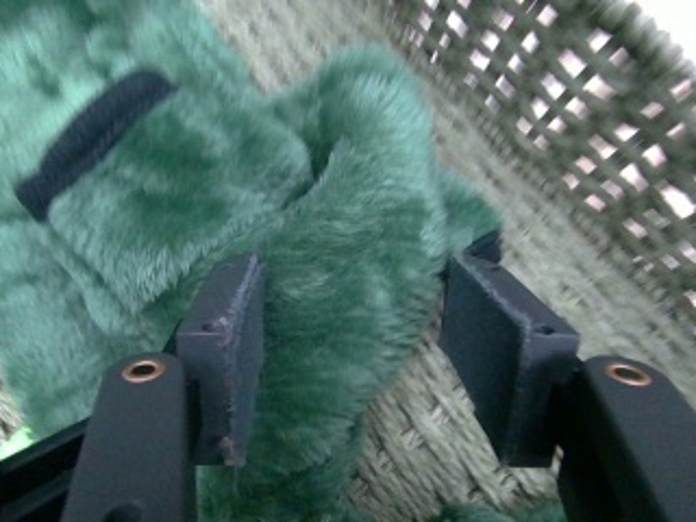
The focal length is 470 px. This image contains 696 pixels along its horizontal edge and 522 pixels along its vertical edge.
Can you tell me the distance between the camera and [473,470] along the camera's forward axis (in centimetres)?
14.7

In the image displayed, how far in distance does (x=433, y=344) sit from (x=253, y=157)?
0.266ft

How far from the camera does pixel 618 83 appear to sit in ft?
0.395

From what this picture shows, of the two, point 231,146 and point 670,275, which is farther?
point 670,275

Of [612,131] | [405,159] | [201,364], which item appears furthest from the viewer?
[612,131]

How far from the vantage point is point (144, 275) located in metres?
0.115

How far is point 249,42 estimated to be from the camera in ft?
0.571

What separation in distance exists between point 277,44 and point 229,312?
132 mm

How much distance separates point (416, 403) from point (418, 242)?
0.065 metres

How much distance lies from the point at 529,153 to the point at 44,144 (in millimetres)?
152

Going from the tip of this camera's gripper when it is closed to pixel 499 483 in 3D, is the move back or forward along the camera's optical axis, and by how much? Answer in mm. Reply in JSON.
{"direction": "forward", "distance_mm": 33}

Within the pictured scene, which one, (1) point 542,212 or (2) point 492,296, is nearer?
(2) point 492,296

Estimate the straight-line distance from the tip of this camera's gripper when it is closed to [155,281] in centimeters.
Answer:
5.0

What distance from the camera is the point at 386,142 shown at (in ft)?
0.364

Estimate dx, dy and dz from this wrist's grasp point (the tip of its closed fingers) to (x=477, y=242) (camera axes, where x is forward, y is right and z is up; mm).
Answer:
(6, 31, 12)

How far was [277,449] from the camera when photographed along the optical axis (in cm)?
10.3

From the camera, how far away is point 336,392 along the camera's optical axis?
0.353ft

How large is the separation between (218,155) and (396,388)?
89 millimetres

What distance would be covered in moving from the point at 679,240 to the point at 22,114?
0.638 ft

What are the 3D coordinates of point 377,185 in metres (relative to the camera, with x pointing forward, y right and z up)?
(0.109, 0.006, 0.017)

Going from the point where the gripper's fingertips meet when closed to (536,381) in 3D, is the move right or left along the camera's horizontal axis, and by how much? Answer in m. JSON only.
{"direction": "right", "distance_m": 0.028}

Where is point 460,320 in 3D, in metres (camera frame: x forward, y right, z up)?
(0.098, 0.023, -0.012)

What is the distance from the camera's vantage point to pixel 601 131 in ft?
0.440

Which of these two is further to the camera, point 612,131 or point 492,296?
point 612,131

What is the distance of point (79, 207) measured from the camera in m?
0.122

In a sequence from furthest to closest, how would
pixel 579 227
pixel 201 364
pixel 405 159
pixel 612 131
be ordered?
pixel 579 227 → pixel 612 131 → pixel 405 159 → pixel 201 364

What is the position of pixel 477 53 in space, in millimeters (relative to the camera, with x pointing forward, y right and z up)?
(153, 41, 66)
